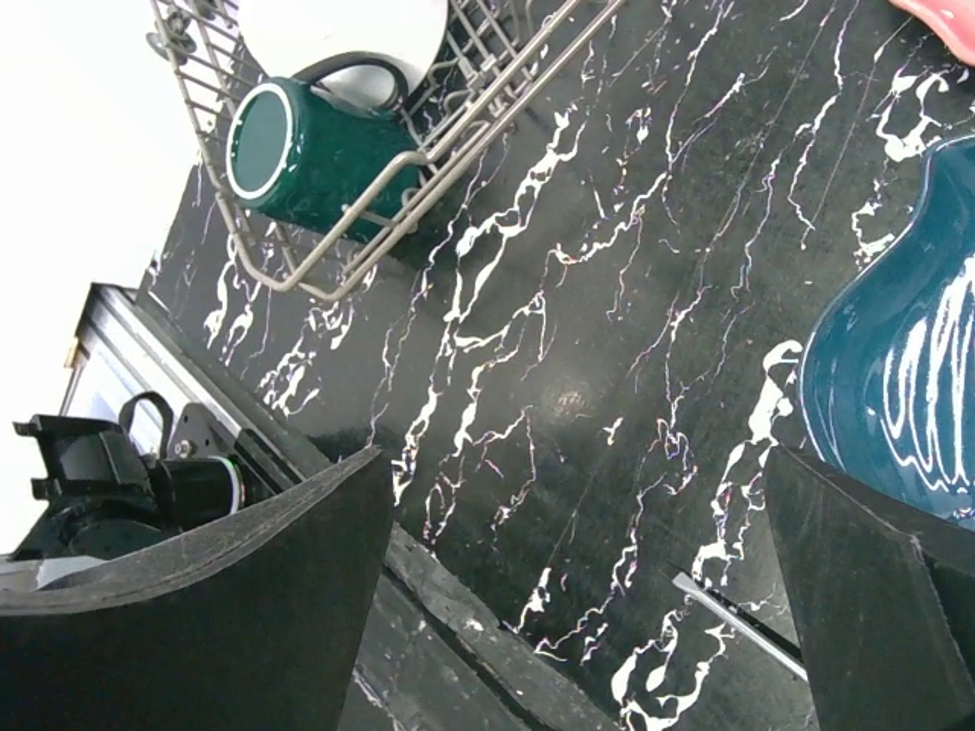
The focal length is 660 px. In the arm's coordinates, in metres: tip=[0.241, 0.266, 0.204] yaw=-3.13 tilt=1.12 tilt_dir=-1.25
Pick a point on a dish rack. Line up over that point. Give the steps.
Dish rack: pixel (514, 67)
Going straight down, the gripper lands at: (779, 462)
Error right in the image ≈ -0.103 m
Error up in the image ≈ 0.196 m
Image right, in the arm's axes = (cos(yaw), sin(yaw)) = (cos(-3.13), sin(-3.13)) = (-1.000, -0.012)
Image up, in the arm's axes = (-sin(yaw), cos(yaw)) = (0.012, -1.000)
Move = error right × image right + error up × image up = -0.103 × (-1.000, -0.012) + 0.196 × (0.012, -1.000) = (0.105, -0.195) m
Goal = tip + move = (0.241, 0.266) + (0.105, -0.195) = (0.346, 0.071) m
Distance to move = √(0.105² + (-0.195)²) = 0.221 m
Lined up before the move (within 0.02 m)? 0.221 ≥ 0.02, so no
